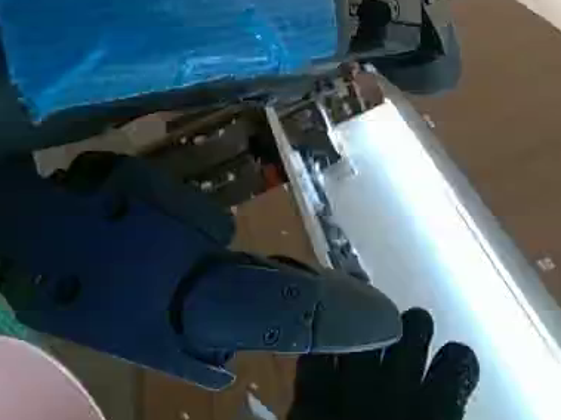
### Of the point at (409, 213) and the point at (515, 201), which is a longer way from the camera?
the point at (409, 213)

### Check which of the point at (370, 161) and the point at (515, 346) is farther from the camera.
the point at (370, 161)

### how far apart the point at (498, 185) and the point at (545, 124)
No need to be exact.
approximately 0.4 m

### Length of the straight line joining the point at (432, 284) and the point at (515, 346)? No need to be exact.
approximately 0.4 m

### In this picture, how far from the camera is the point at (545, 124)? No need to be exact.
approximately 2.4 m

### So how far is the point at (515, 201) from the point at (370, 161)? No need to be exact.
approximately 1.1 m

